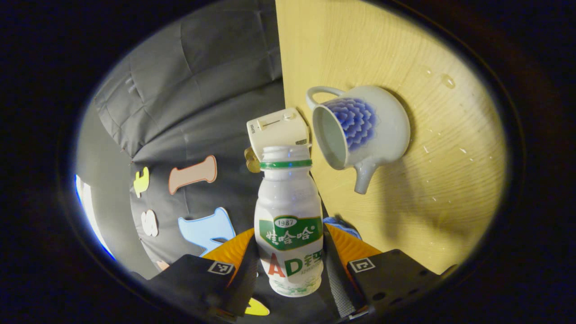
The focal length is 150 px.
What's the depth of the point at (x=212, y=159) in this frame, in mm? 658 mm from the camera.
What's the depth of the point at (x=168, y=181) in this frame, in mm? 588 mm from the camera.
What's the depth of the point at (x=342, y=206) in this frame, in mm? 413 mm from the camera.
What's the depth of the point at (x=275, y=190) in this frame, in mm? 98 mm from the camera.
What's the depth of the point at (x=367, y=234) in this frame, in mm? 296 mm from the camera.
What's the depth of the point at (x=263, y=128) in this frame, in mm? 419 mm from the camera.
